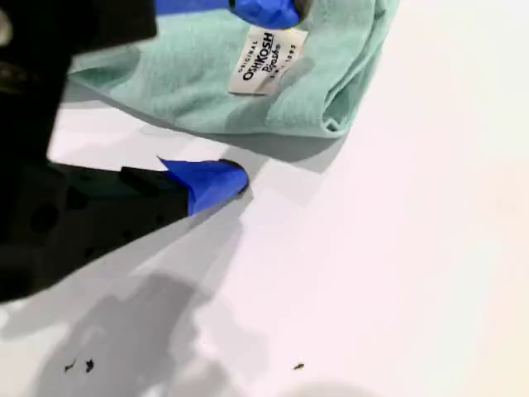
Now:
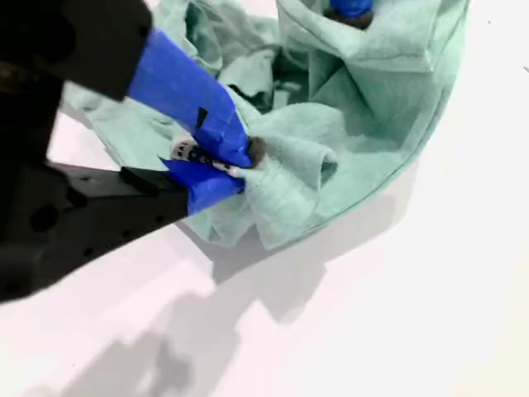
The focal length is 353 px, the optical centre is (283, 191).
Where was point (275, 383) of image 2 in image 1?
[236, 266]
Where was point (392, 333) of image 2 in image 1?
[362, 207]
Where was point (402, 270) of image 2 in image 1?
[372, 148]
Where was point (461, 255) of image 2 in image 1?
[435, 127]
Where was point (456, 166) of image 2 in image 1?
[429, 47]
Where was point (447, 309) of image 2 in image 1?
[420, 178]
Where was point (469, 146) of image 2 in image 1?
[442, 28]
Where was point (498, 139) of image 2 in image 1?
[472, 19]
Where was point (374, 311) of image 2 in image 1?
[343, 189]
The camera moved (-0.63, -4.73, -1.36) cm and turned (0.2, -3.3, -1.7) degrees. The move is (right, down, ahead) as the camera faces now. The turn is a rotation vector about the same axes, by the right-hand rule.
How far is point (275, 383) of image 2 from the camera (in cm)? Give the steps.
In image 1: (236, 266)
Lens distortion: too large to triangulate
Estimated depth ≈ 12.6 cm
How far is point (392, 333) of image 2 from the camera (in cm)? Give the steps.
In image 1: (362, 207)
Lens distortion: too large to triangulate
Estimated depth ≈ 12.4 cm
